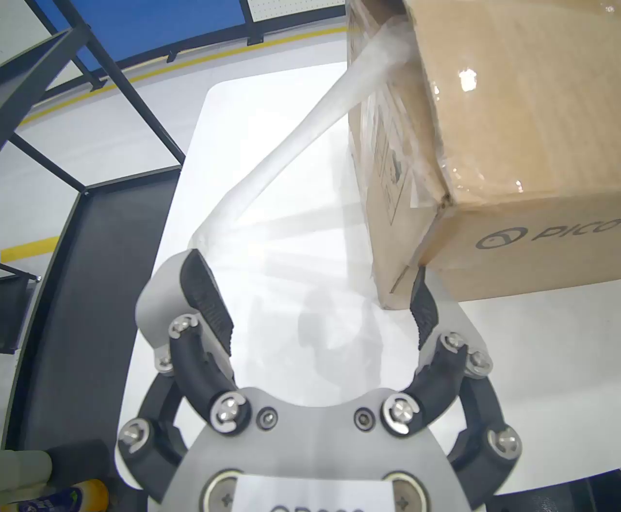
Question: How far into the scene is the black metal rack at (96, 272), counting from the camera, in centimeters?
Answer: About 54.5cm from the camera.

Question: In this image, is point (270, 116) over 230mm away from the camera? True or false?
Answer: true

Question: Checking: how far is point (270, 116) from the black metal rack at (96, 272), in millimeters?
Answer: Somewhere around 568mm.

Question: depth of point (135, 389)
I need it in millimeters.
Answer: Estimated at 217mm.

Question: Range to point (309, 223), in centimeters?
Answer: About 27.1cm from the camera.

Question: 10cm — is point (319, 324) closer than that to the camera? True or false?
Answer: false

